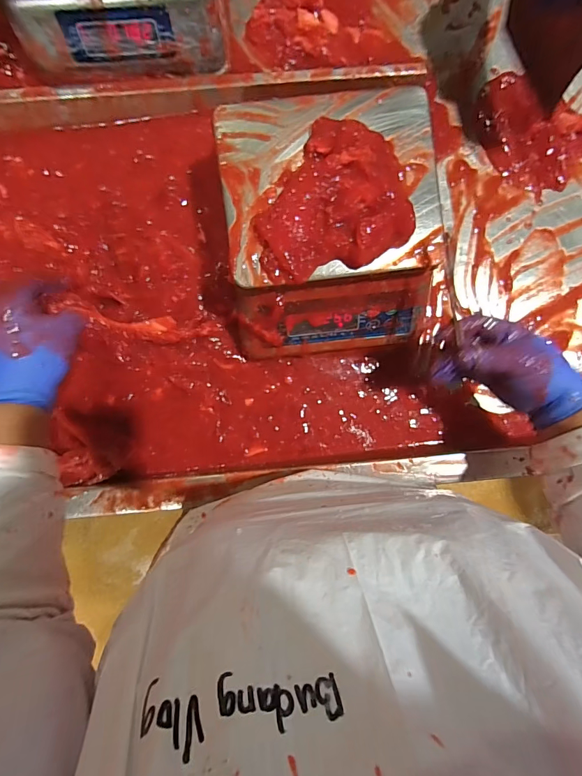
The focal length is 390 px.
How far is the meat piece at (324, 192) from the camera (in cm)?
38.8
